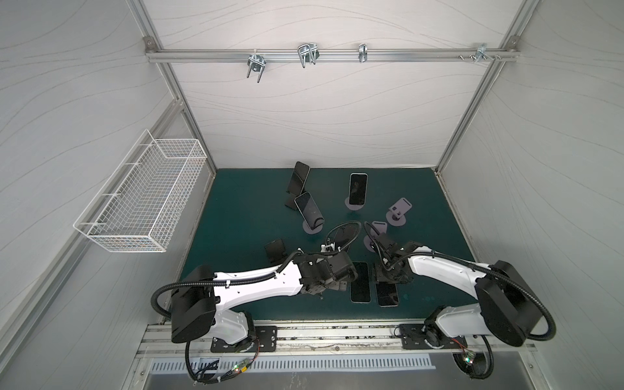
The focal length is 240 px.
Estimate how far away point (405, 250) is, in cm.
65.4
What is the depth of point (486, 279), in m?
0.457
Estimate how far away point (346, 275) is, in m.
0.602
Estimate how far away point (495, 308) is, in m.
0.438
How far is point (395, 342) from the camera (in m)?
0.751
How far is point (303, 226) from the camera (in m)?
1.023
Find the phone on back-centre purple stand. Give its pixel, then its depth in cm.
(305, 202), 94.9 cm
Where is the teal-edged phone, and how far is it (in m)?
(359, 293), 0.873 m
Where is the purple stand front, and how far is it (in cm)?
(396, 216), 99.6 cm
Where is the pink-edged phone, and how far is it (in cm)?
(340, 235), 99.0 cm
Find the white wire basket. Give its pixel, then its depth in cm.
(147, 184), 74.3 cm
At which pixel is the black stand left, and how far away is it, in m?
(274, 249), 0.843 m
